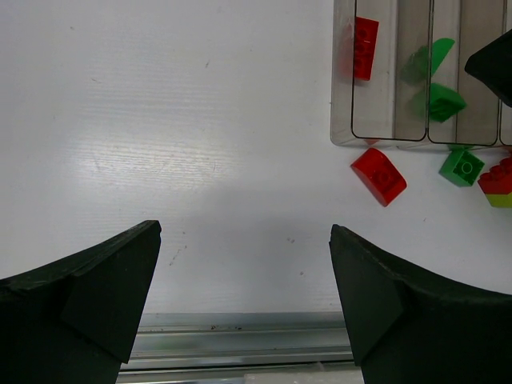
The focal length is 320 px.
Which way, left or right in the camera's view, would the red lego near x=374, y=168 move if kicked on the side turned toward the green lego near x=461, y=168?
Left.
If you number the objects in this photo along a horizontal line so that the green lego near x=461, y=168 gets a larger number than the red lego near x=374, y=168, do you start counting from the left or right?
Left.
